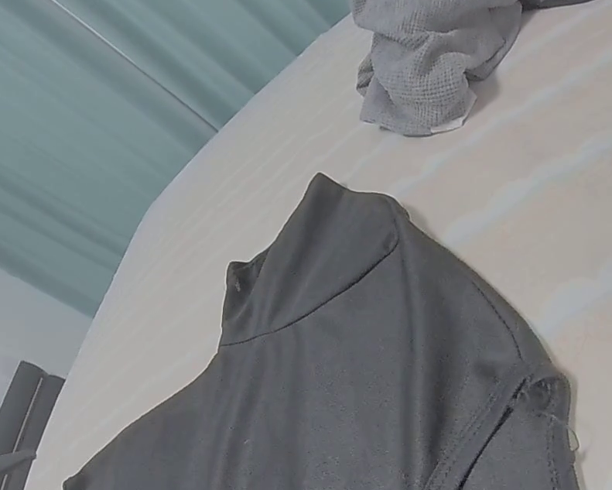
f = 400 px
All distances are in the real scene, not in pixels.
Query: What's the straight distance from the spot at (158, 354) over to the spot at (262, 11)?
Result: 1.24 meters
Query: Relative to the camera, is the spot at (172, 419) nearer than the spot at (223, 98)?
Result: yes
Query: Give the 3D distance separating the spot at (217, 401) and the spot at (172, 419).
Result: 0.07 meters
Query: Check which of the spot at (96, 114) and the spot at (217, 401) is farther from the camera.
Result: the spot at (96, 114)
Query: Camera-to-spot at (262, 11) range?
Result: 1.31 meters
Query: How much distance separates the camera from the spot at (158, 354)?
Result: 0.47 meters
